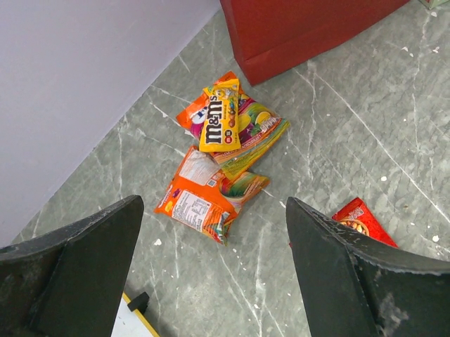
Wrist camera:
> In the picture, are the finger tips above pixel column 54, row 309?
yes
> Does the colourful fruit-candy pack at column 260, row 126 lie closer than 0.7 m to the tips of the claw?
yes
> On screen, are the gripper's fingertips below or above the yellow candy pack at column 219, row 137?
below
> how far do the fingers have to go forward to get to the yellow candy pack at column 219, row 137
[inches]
9.4 in
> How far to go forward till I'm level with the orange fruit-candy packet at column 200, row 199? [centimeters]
15.3 cm
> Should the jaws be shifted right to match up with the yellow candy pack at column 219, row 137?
no
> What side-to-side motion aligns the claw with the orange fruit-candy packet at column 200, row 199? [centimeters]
3.9 cm to the left
